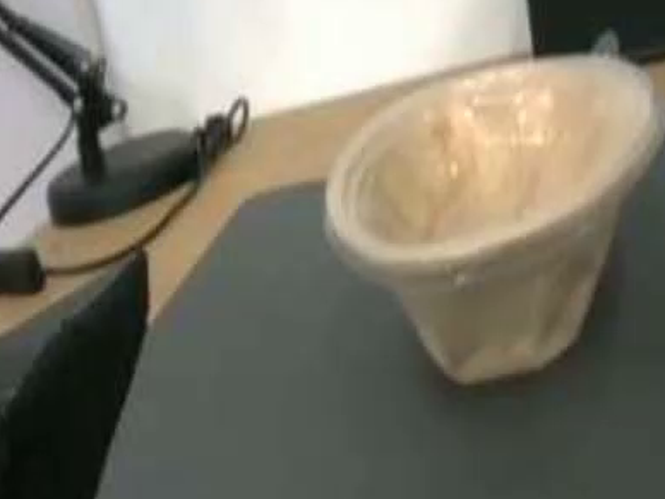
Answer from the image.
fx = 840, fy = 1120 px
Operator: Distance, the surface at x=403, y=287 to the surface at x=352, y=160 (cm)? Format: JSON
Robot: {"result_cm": 10.6}
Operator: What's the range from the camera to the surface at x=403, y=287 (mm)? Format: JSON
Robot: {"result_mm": 314}
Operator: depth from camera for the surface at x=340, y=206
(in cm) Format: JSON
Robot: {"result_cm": 37.2}
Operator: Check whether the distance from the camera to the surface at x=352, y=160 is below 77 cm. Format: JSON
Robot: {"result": true}
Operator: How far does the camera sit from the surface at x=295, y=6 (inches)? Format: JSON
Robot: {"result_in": 35.9}
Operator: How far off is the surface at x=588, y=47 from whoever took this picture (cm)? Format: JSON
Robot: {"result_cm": 69.1}
